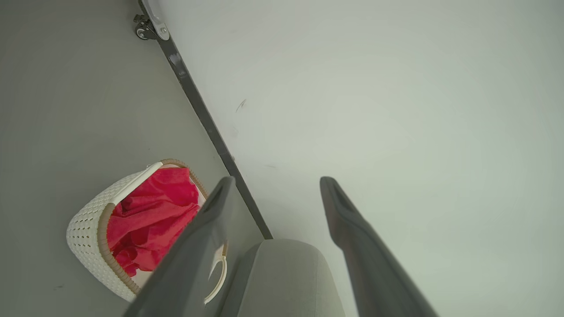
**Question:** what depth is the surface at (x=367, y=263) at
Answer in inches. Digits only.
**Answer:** 2.6

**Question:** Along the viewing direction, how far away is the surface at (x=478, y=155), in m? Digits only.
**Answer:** 0.656

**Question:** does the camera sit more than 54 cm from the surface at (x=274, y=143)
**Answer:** Yes

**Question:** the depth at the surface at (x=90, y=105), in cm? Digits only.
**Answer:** 44.2

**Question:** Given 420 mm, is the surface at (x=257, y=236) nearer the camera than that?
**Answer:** No

